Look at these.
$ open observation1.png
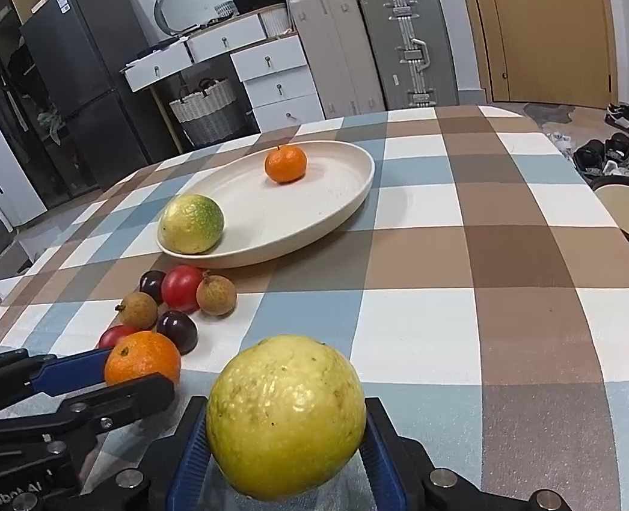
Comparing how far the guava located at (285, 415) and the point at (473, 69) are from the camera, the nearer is the guava located at (285, 415).
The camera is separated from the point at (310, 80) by 1.87 metres.
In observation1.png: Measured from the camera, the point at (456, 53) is 1.98 metres away.
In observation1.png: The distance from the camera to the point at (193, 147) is 2.25 metres.
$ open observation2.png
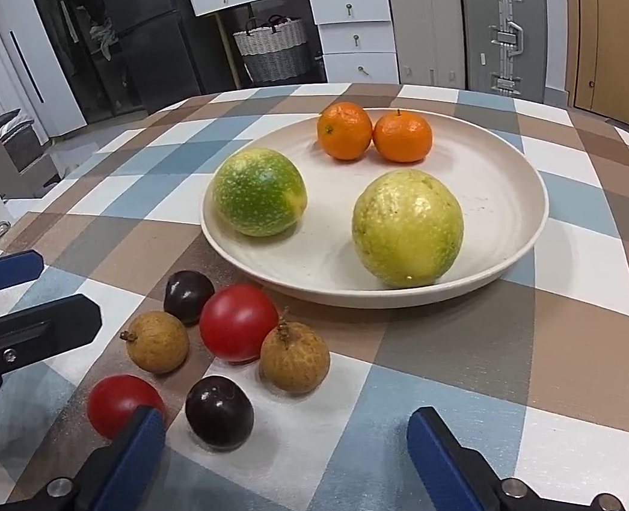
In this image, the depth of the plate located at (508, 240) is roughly 0.19 metres.
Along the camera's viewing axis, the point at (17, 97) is 2.59 metres out.
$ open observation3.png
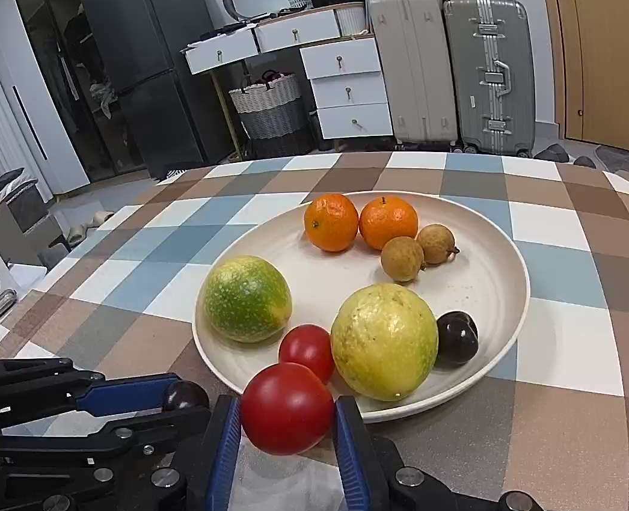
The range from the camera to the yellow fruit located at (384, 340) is 0.15 metres.
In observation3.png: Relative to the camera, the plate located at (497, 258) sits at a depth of 0.24 metres.
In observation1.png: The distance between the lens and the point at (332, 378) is 0.10 metres.
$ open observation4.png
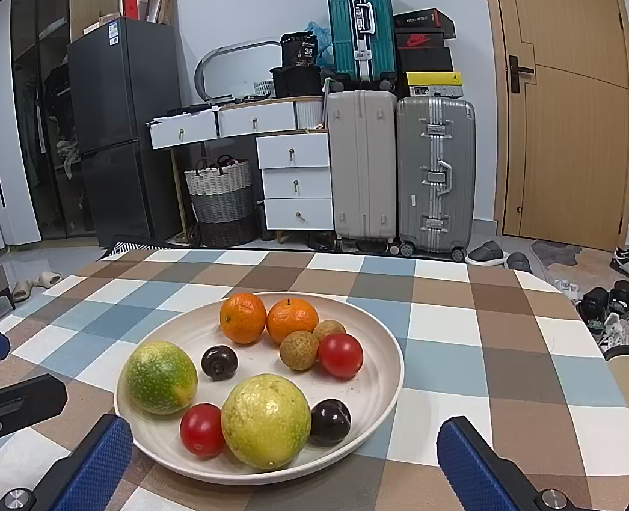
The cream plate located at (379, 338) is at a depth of 0.30 metres.
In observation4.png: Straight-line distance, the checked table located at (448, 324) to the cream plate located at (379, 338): 0.10 metres.
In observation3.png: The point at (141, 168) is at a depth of 2.66 metres.
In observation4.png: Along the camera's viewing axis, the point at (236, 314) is 0.31 metres out.
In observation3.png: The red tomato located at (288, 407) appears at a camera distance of 0.11 metres.
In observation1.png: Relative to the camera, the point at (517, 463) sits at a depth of 0.13 metres.
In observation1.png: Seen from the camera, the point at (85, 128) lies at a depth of 2.13 metres.
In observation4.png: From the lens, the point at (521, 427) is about 0.22 metres away.
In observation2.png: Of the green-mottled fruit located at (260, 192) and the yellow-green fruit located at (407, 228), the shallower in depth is the yellow-green fruit.
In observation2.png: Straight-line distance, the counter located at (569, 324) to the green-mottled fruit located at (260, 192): 0.18 metres.
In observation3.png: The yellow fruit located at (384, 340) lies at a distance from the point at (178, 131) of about 2.39 metres.
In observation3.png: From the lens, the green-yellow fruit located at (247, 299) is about 0.21 metres away.
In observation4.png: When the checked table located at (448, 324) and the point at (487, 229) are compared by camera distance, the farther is the point at (487, 229).
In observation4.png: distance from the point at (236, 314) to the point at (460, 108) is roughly 1.66 metres
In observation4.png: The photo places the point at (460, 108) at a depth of 1.57 metres.
